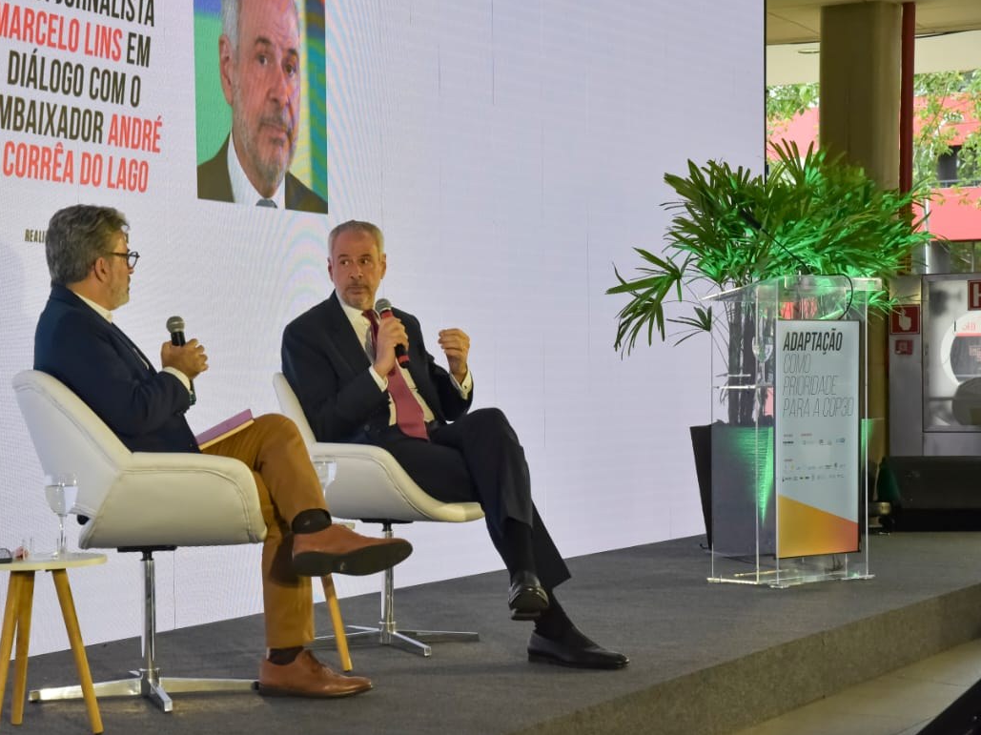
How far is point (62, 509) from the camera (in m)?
3.094
